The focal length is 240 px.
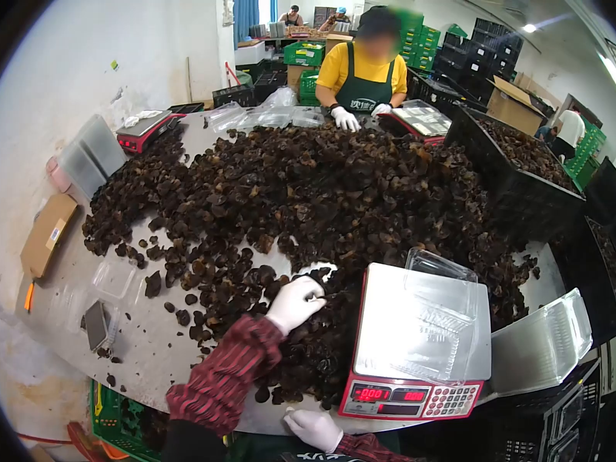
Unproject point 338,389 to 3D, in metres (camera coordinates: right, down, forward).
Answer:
(0.057, 0.317, 0.395)

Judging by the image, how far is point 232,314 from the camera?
474 mm

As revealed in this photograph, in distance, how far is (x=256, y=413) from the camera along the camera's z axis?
367 mm

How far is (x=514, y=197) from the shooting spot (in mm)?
500

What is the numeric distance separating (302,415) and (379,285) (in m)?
0.289

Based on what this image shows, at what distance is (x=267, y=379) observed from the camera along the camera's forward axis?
396mm

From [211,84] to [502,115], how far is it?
297.5 cm

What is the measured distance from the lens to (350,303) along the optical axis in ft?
1.548

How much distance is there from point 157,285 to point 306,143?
55.8 centimetres

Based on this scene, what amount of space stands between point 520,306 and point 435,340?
433mm

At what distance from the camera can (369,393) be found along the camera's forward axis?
34.4cm

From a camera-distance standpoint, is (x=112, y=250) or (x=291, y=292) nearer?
(x=291, y=292)

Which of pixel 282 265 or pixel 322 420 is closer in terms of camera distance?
pixel 322 420

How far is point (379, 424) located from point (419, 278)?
1.069 ft

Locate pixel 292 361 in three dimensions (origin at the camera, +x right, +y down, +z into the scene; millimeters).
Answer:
(-33, 250, 404)

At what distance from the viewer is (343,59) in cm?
89.9

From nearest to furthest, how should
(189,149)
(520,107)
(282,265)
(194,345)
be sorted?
(194,345)
(282,265)
(189,149)
(520,107)

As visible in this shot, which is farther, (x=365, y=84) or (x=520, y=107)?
(x=520, y=107)

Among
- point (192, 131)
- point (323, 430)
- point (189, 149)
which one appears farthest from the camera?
point (192, 131)

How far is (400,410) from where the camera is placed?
32.8 cm

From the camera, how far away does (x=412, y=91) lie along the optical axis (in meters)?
1.231

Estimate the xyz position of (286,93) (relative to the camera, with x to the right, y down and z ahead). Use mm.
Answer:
(-262, -1539, 2322)

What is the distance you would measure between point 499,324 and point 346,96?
1.138 metres
